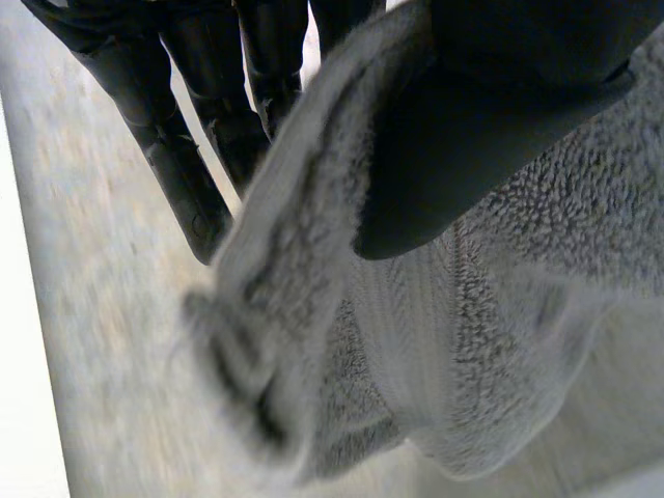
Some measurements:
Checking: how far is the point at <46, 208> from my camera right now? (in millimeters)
Approximately 530 mm.

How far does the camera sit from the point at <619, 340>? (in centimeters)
About 55.5 cm from the camera.

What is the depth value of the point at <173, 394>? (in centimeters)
The camera is 49.3 cm from the point at <173, 394>.

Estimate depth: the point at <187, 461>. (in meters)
Around 0.479 m.

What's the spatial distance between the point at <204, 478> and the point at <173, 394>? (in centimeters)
My estimate is 10.5 cm.

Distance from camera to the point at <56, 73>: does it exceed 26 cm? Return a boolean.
true

